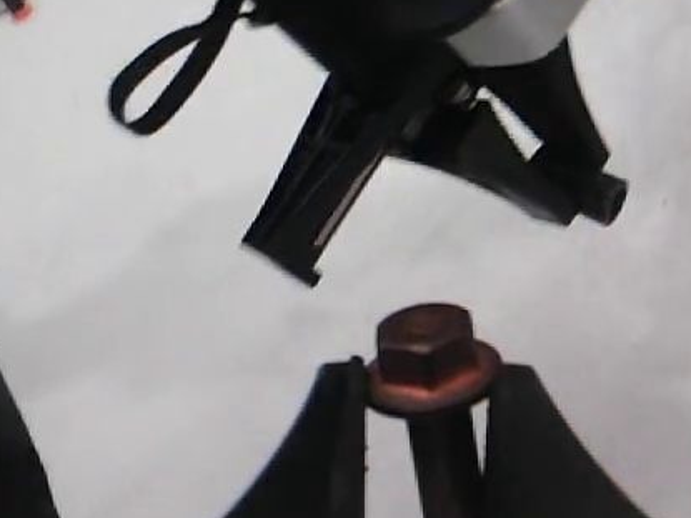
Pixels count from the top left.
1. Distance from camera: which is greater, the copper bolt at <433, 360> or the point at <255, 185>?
the point at <255, 185>
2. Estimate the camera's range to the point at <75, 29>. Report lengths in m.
about 0.662m
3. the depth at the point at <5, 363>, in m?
about 0.546m
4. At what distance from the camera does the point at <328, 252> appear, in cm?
about 47.8cm
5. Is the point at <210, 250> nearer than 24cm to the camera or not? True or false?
false
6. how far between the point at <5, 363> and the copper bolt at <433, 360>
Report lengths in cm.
about 49.3cm
